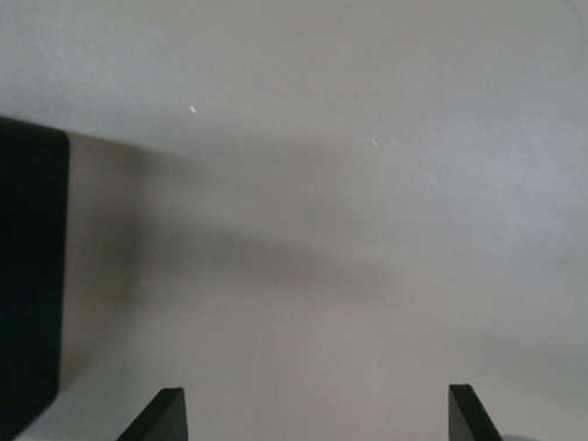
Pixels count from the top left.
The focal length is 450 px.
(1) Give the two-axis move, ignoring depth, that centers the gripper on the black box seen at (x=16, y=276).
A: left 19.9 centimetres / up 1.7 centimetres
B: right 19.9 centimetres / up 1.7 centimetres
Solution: A: left 19.9 centimetres / up 1.7 centimetres
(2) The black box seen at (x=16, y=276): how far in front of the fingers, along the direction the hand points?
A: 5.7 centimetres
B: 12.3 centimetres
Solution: B: 12.3 centimetres
